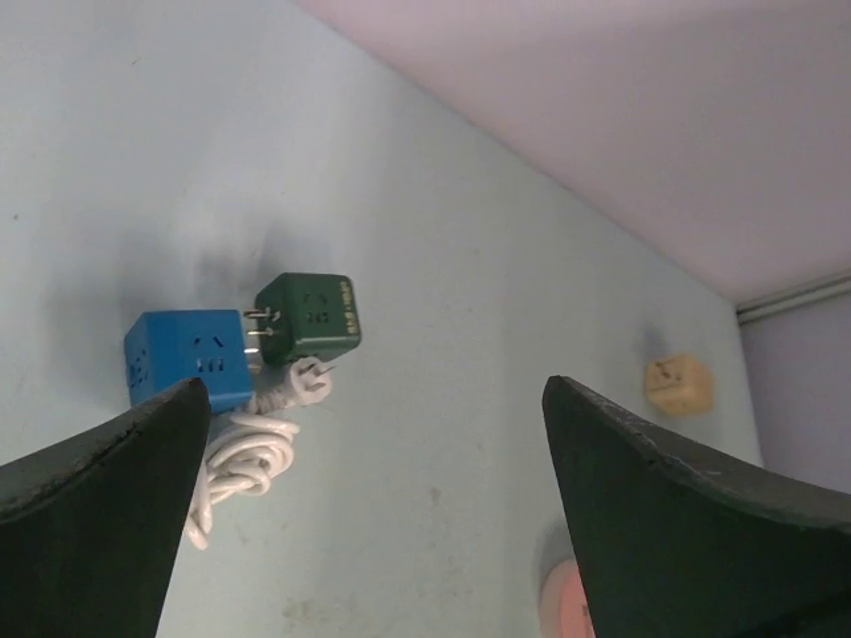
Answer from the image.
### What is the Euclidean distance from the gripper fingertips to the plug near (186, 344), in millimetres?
218 millimetres

